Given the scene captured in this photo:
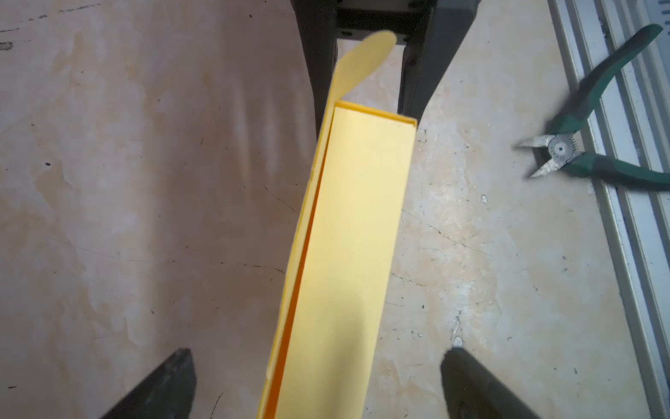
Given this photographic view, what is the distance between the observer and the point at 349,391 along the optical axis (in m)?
0.131

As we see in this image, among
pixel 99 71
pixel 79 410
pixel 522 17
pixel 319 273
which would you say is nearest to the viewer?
pixel 319 273

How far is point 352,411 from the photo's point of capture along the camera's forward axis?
0.131 meters

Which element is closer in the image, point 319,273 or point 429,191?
point 319,273

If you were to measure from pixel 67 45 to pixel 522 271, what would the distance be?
0.480 m

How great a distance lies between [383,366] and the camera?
25.5cm

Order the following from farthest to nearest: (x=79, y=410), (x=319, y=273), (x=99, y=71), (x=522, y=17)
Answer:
(x=522, y=17), (x=99, y=71), (x=79, y=410), (x=319, y=273)

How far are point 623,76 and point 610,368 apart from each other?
0.846 ft

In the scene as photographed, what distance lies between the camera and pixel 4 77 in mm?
260

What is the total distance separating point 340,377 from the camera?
0.426 ft

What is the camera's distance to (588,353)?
0.268 m

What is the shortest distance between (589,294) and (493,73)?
0.211m

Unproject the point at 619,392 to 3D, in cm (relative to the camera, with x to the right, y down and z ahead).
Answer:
(24.5, 14.8, 26.5)

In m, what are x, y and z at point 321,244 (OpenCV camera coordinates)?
(-0.006, 0.014, 0.127)

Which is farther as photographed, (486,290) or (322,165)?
(486,290)

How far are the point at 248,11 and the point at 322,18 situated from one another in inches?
7.80

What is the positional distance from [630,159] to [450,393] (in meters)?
0.325

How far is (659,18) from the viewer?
30.2 centimetres

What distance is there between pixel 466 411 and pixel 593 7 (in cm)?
40.2

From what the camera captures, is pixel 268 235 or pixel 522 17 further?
pixel 522 17

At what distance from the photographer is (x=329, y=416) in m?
0.131

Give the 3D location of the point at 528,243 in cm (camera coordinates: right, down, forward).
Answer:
(17.7, 2.8, 27.5)

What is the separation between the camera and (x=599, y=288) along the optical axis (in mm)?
274
